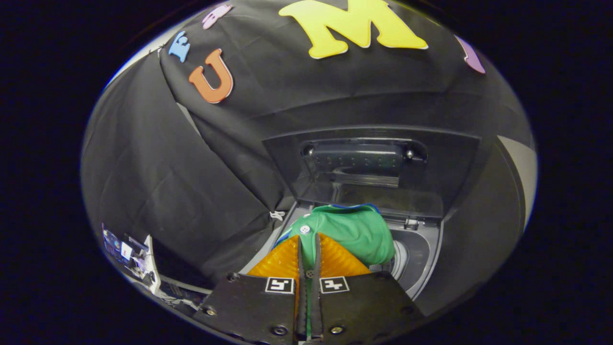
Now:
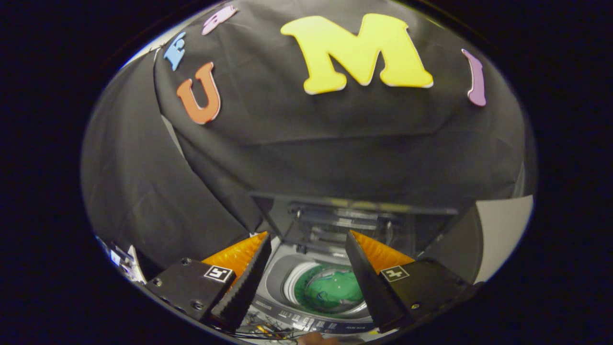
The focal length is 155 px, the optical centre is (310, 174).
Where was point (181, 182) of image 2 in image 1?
[200, 163]
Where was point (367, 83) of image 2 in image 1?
[367, 46]
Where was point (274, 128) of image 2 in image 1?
[287, 95]
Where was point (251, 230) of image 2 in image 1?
[271, 208]
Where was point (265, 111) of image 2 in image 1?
[276, 81]
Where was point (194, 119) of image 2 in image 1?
[208, 100]
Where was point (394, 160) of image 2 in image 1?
[409, 119]
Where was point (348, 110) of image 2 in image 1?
[355, 71]
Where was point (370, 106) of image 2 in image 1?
[375, 66]
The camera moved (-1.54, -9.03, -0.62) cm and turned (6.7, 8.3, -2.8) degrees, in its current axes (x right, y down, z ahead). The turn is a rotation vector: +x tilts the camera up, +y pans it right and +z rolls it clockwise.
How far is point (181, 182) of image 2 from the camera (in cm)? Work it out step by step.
Same point in image 1: (200, 163)
Lens distortion: too large to triangulate
Depth ~ 68.5 cm
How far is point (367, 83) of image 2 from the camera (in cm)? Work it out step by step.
Same point in image 1: (367, 46)
Lens distortion: too large to triangulate
Depth ~ 32.6 cm
